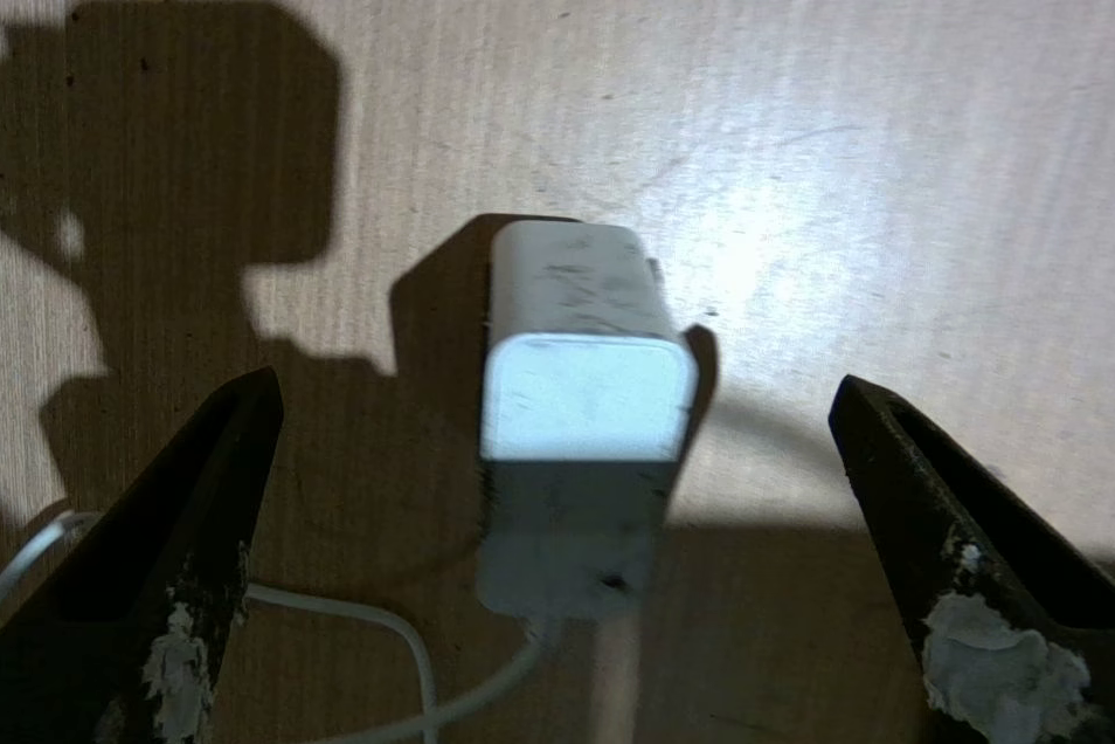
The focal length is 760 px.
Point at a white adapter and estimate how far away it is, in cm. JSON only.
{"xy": [589, 372], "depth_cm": 11.3}
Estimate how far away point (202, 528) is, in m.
0.089
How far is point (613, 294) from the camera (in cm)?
12.3
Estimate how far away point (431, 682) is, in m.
0.197
